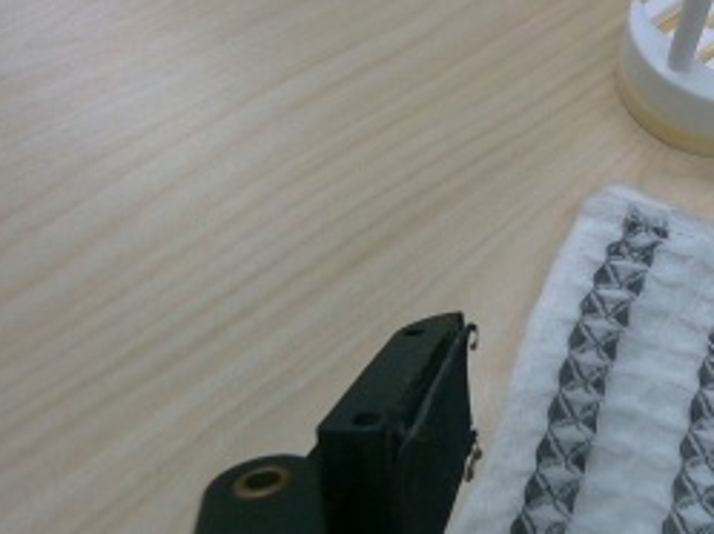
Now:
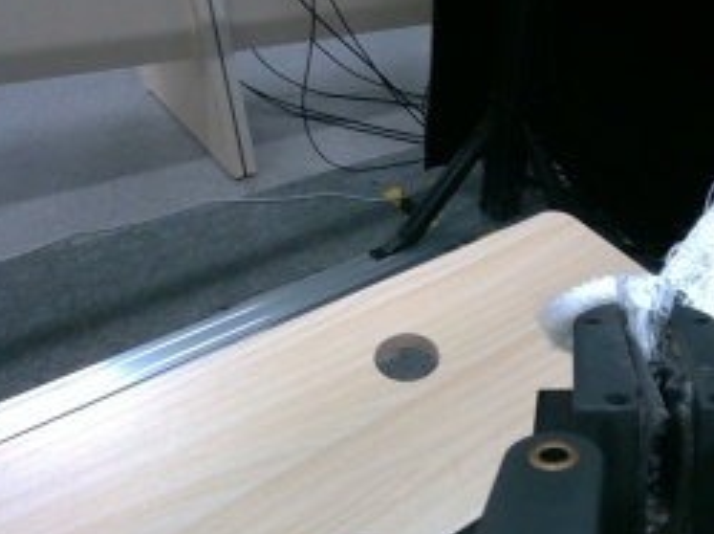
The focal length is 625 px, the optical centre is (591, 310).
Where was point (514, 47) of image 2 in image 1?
out of view
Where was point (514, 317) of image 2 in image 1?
out of view
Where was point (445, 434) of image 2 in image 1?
out of view
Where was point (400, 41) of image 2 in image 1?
out of view
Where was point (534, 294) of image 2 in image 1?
out of view
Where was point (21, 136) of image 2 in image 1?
out of view
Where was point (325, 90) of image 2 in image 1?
out of view
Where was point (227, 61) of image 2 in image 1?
out of view
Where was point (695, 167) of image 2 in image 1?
out of view
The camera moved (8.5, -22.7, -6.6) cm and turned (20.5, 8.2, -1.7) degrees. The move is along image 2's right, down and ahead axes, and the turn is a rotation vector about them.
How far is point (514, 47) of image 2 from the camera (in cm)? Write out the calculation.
Match in image 1: out of view, so can't triangulate
Estimated depth ≈ 131.2 cm
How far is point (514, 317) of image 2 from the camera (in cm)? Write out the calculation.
Match in image 1: out of view, so can't triangulate
Estimated depth ≈ 54.3 cm
